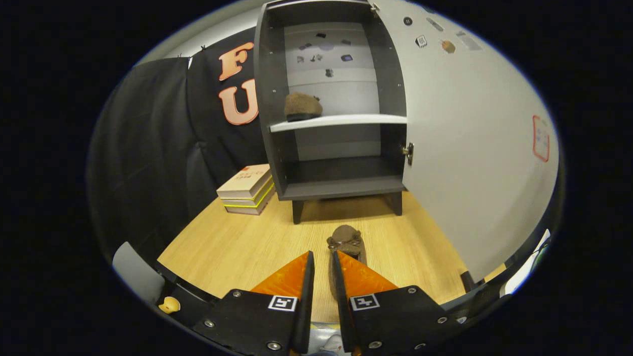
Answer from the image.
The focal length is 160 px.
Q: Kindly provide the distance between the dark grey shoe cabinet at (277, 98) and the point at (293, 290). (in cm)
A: Approximately 48.6 cm.
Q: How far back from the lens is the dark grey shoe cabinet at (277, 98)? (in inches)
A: Approximately 16.2 in.
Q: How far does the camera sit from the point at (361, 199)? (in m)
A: Approximately 0.567 m.
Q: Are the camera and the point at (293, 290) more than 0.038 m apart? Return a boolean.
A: True
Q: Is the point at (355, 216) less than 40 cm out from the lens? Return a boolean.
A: False
